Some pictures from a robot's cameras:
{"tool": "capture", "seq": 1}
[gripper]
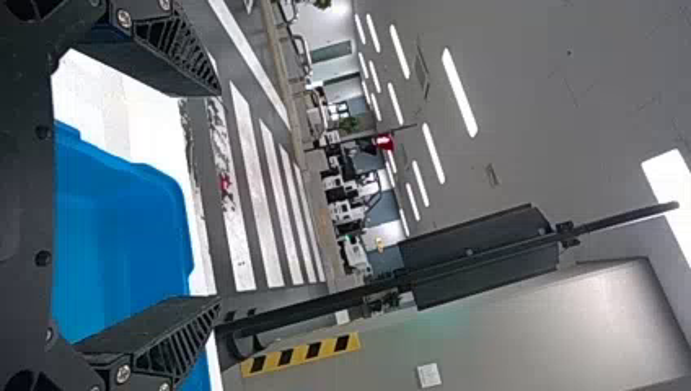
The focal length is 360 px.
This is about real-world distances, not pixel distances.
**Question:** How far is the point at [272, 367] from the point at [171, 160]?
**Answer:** 2.09 m

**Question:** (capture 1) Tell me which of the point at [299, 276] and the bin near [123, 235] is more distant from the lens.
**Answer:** the point at [299, 276]

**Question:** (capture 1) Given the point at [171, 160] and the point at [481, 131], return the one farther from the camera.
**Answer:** the point at [481, 131]

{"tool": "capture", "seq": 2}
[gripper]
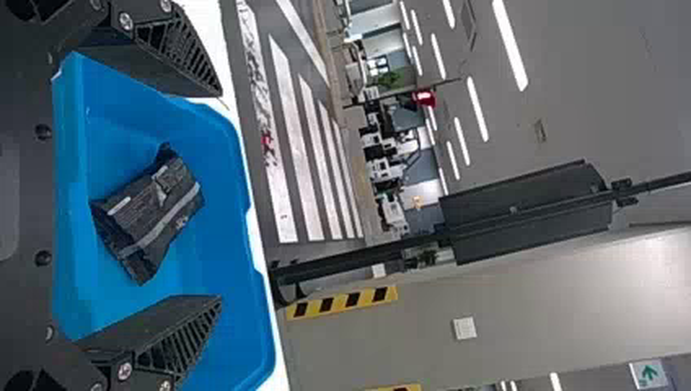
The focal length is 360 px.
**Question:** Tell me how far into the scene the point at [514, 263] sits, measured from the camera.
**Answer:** 2.25 m

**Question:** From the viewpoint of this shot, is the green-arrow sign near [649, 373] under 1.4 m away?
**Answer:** no

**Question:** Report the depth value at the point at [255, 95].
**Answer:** 2.89 m

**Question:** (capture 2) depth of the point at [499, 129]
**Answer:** 5.52 m

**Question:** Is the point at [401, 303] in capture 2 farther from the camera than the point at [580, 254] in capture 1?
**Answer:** no

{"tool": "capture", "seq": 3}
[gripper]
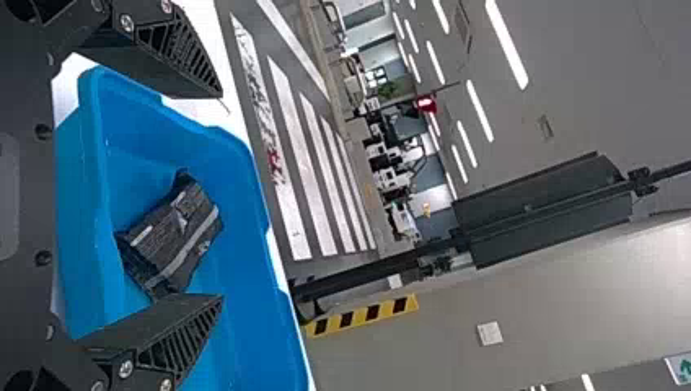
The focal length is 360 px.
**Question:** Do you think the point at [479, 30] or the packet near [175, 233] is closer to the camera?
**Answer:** the packet near [175, 233]

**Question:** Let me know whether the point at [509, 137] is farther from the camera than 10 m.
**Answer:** no

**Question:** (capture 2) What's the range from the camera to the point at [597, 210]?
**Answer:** 1.57 m

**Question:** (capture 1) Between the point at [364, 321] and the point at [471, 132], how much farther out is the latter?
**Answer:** 1.92 m

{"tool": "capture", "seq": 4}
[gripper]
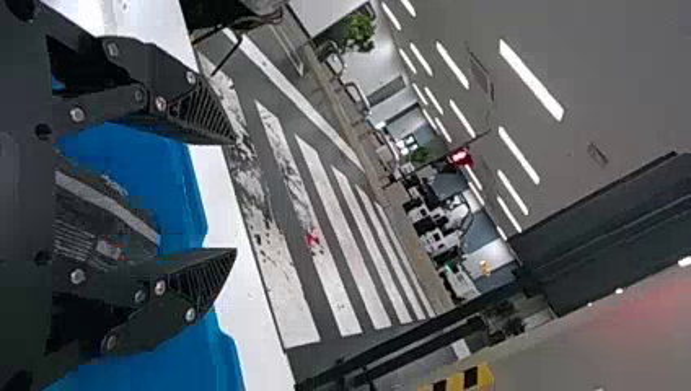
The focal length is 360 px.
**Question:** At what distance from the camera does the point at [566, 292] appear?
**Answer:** 1.31 m

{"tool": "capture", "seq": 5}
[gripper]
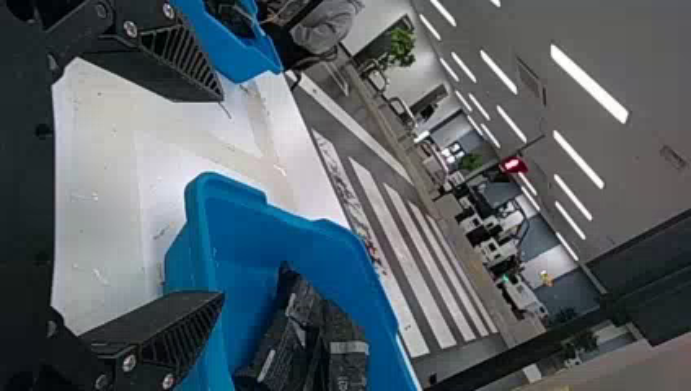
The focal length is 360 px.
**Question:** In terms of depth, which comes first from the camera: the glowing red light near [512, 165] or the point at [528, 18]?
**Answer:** the point at [528, 18]

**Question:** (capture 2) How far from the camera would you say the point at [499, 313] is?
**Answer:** 2.21 m

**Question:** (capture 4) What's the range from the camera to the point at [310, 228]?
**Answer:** 2.88 m

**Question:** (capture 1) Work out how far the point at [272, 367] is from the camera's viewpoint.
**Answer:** 2.31 m

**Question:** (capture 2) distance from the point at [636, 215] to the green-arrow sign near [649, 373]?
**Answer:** 1.65 m

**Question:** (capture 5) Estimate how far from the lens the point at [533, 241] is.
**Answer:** 8.91 m

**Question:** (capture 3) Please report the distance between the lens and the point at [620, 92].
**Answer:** 2.68 m

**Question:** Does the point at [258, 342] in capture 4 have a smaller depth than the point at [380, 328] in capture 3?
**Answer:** yes

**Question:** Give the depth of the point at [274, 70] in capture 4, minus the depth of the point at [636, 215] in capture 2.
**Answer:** 1.96 m

